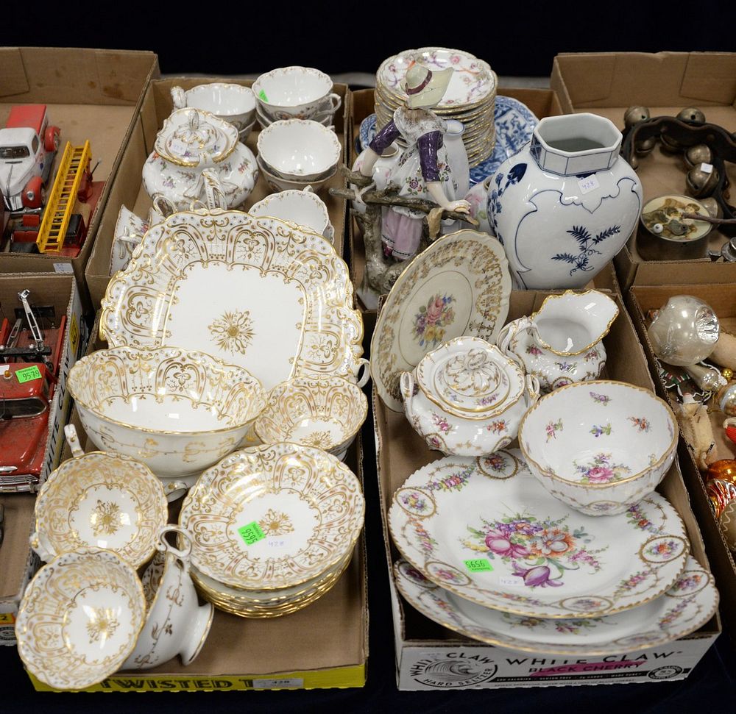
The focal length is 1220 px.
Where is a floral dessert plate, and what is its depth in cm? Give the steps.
Pixel: (570, 632)
Edge pixels: (400, 592), (709, 618)
Size in the image = sqrt((709 - 400)^2 + (618 - 592)^2) = 310 px
Real size: about 24.9 cm
Depth = focal length * real size / size in the image = 1220 * 24.9 / 310 = 98.0 cm
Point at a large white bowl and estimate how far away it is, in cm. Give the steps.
Pixel: (165, 405)
Edge pixels: (69, 390), (255, 417)
Size in the image = sqrt((255 - 69)^2 + (417 - 390)^2) = 188 px
Real size: about 17.0 cm
Depth = focal length * real size / size in the image = 1220 * 17.0 / 188 = 110.3 cm
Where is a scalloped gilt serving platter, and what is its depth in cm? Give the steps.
Pixel: (239, 297)
Edge pixels: (115, 275), (361, 319)
Size in the image = sqrt((361 - 115)^2 + (319 - 275)^2) = 250 px
Real size: about 24.4 cm
Depth = focal length * real size / size in the image = 1220 * 24.4 / 250 = 119.1 cm
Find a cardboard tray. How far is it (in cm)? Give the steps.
Pixel: (503, 664)
Edge pixels: (517, 684), (535, 293)
Size in the image = sqrt((535 - 517)^2 + (684 - 293)^2) = 391 px
Real size: about 33.0 cm
Depth = focal length * real size / size in the image = 1220 * 33.0 / 391 = 103.0 cm
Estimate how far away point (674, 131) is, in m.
1.52
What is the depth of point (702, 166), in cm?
145.7
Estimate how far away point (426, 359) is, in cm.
113.1
